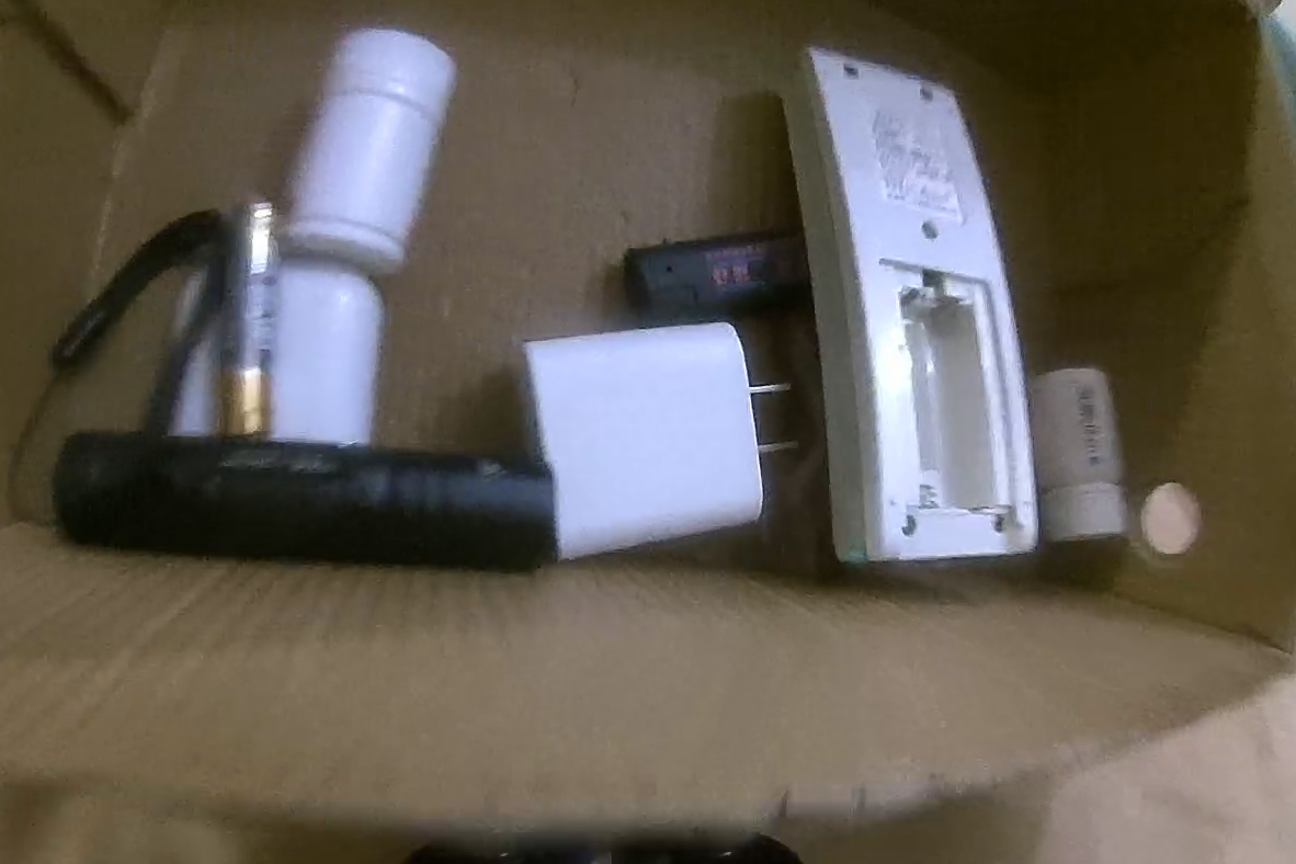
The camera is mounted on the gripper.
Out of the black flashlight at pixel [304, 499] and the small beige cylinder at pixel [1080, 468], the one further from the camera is the small beige cylinder.
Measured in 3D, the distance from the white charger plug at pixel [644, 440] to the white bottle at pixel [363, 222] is 6.4 centimeters.
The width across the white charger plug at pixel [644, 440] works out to 3.9 centimeters.
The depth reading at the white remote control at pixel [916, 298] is 12.5 centimeters.
